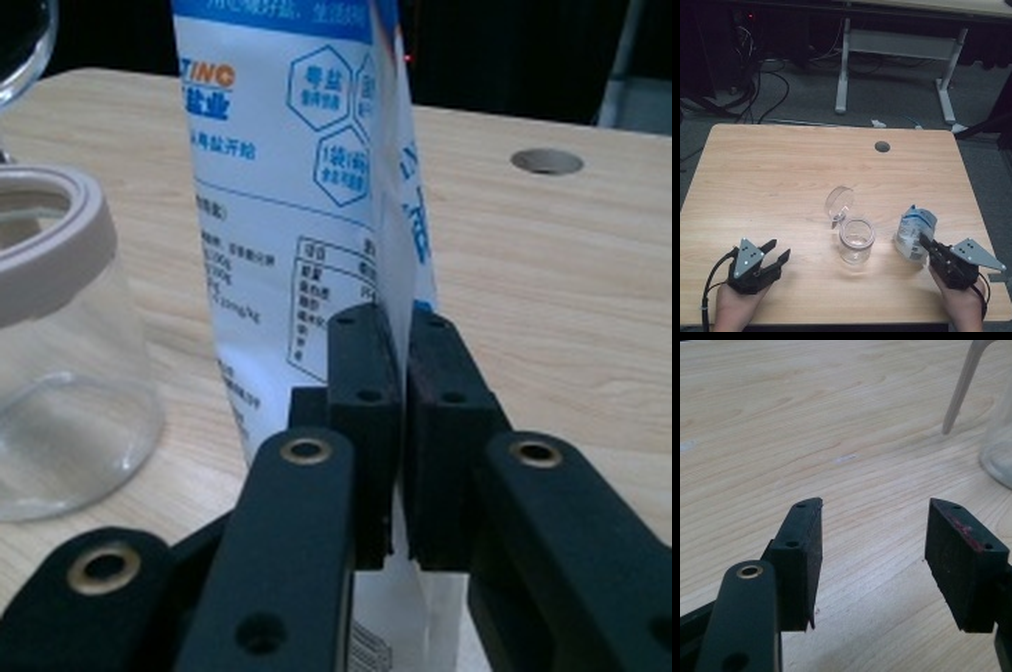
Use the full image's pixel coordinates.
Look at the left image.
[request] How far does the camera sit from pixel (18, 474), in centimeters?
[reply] Somewhere near 18.4 centimeters.
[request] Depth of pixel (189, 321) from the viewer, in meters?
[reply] The depth is 0.289 meters.
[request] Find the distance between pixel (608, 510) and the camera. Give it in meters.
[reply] Roughly 0.061 meters.
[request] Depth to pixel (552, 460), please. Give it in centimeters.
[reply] 7.1 centimeters from the camera.
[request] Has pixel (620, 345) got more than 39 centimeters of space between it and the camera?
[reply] no
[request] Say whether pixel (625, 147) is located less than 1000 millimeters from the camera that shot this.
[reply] yes
